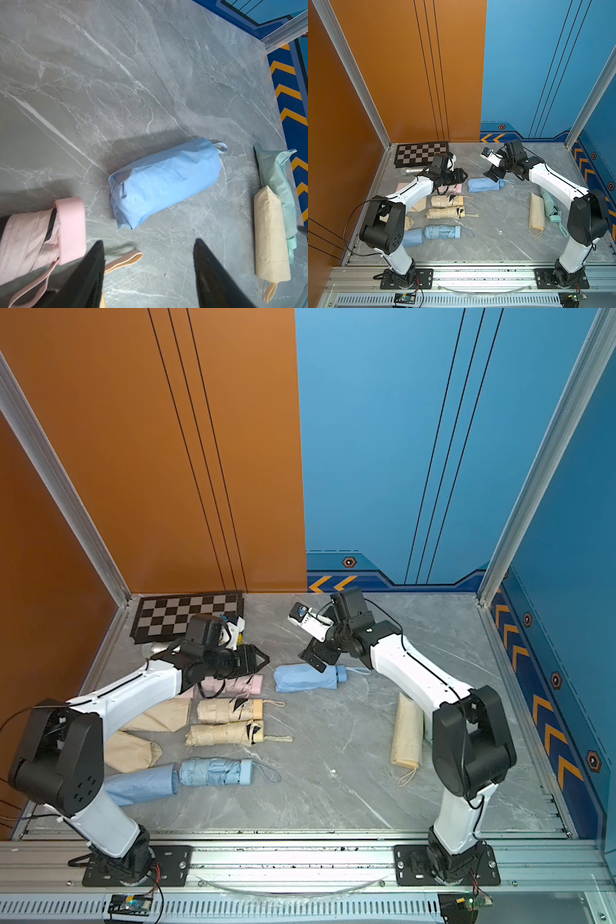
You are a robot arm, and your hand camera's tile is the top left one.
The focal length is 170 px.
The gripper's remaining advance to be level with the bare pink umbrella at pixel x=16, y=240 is 1 inch.
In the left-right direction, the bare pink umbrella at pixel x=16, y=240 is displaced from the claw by 4 inches left.
